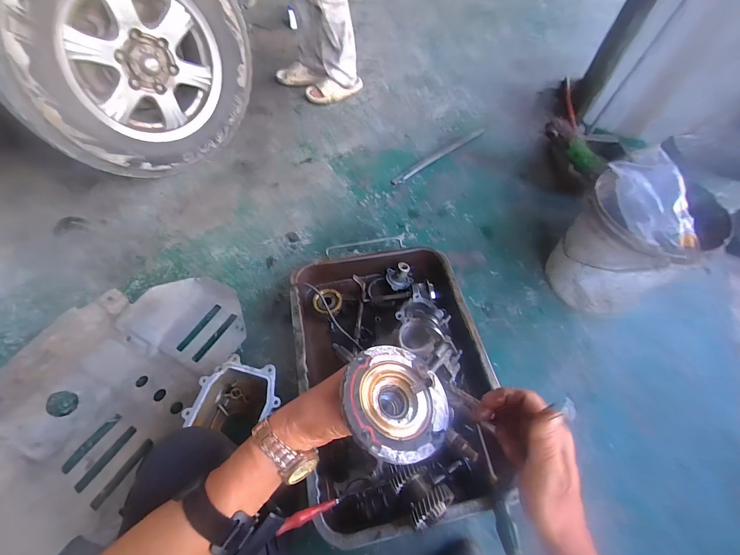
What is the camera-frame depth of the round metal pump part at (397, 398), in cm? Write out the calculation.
Edge pixels: (397, 346), (397, 465)
Real size across the view: about 12.3 cm
Apparent size = 465 - 346 = 119 px
Focal length: about 320 px
Depth = focal length * real size / apparent size = 320 * 12.3 / 119 = 33.1 cm
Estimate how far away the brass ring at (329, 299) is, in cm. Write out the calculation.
Edge pixels: (312, 301), (342, 301)
Real size across the view: about 8.4 cm
Apparent size = 342 - 312 = 30 px
Depth = focal length * real size / apparent size = 320 * 8.4 / 30 = 89.6 cm
